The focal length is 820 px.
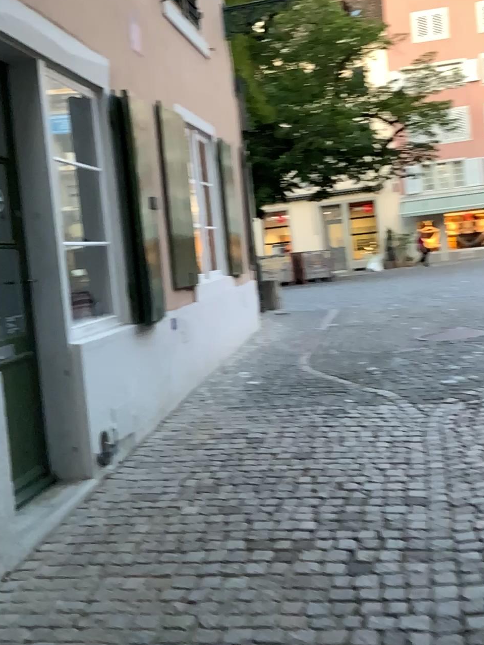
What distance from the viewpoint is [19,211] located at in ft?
13.9

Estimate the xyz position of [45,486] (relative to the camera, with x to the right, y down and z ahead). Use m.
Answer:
(-1.00, 0.83, 4.31)

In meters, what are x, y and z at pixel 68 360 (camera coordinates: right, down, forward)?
(-0.90, 0.20, 4.34)

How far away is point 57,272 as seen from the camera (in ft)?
14.2

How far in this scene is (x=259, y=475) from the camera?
433cm

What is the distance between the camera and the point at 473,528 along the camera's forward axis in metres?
3.36

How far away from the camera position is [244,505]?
3910 millimetres

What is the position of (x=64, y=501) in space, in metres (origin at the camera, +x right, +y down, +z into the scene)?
(-0.87, 0.88, 4.16)

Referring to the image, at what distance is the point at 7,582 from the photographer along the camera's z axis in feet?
10.8

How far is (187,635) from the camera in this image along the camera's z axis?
109 inches

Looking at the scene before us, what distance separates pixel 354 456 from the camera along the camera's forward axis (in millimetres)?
4492

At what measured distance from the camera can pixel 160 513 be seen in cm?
392
